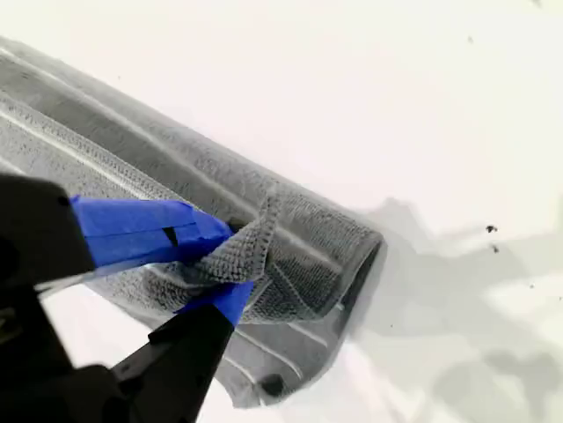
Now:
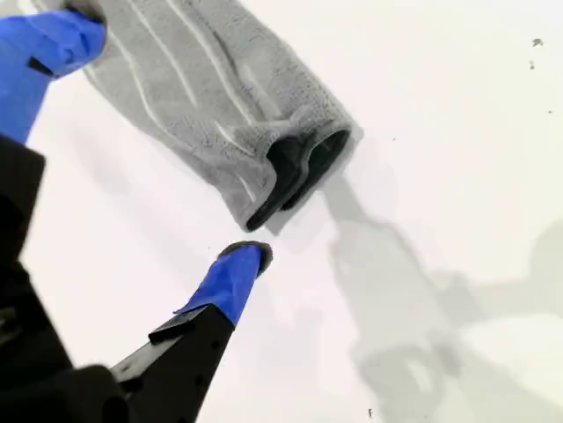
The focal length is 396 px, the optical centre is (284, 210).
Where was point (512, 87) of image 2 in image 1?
[486, 244]
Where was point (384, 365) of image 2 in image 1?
out of view
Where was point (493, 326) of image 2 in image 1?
out of view
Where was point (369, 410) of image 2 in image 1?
out of view
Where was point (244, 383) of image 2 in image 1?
out of view
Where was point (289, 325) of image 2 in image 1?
out of view
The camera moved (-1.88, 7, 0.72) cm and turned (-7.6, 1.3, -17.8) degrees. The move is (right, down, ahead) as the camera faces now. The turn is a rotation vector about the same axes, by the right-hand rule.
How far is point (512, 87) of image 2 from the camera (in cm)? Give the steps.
Match in image 1: (486, 244)
Lens distortion: small
Without the rotation = (486, 244) rotated by (7.6, -1.3, 17.8) degrees = (461, 249)
Disparity in y = 249 - 87 = 162 px
Pixels from centre = 249 - 210 = 39 px
Depth = (focal length × move down - pixels from centre × move ahead) / disparity = (396 × 7 - 39 × 0.72) / 162 = (2772 - 28.08) / 162 = 2743.92 / 162 = 16.9 cm
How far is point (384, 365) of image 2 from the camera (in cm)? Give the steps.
Match in image 1: out of view, so can't triangulate
Estimated depth ≈ 22.2 cm
